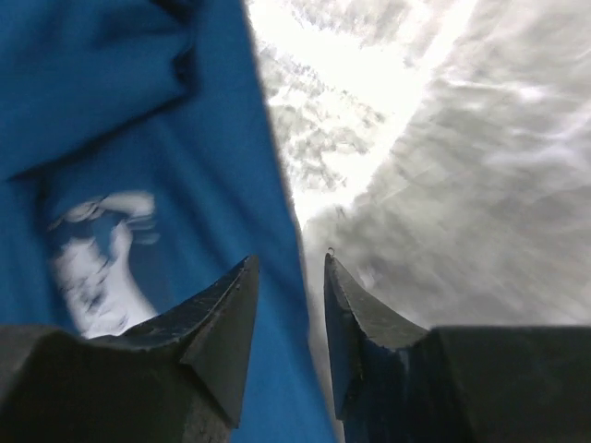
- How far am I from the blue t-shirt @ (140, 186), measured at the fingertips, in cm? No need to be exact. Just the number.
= 10
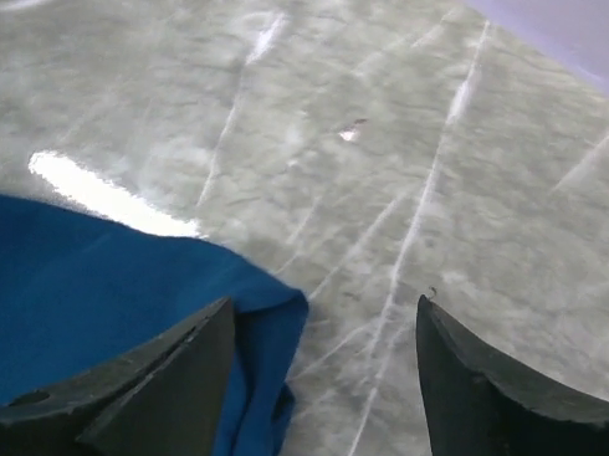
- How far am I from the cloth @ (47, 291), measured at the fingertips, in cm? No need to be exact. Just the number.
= 13
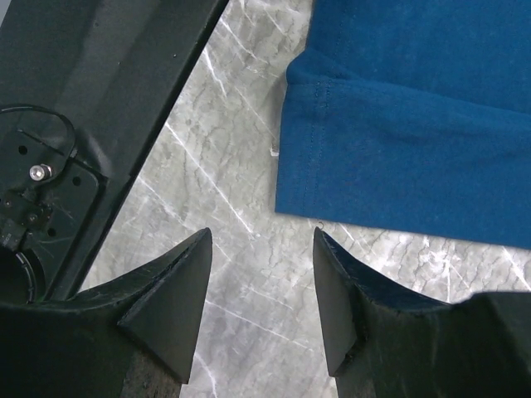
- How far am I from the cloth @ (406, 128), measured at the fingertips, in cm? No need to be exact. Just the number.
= 13
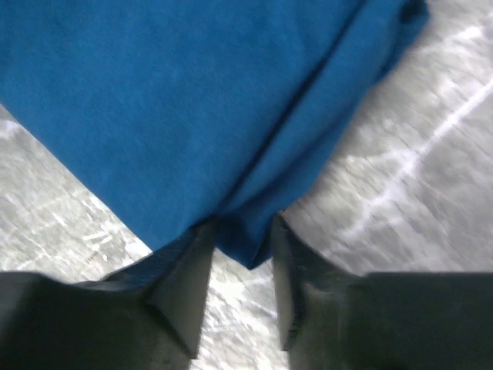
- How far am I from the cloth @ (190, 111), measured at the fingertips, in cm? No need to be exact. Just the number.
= 6
